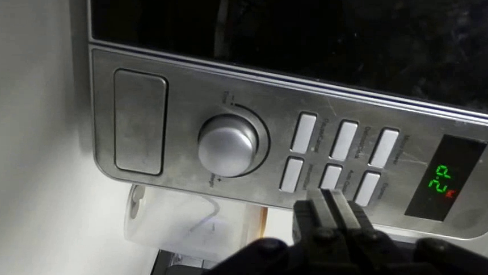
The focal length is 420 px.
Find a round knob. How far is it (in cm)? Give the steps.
Pixel: (227, 146)
Edge pixels: (226, 177), (228, 114)
Span in pixels = √((228 - 226)² + (177 - 114)²) = 63 px
Actual span ≈ 3.4 cm
Depth = focal length × actual span / span in pixels = 420 × 3.4 / 63 = 22.7 cm
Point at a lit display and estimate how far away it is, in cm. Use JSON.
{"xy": [445, 179], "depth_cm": 23.0}
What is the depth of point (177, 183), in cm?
24.1
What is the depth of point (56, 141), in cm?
22.1
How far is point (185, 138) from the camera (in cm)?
22.4
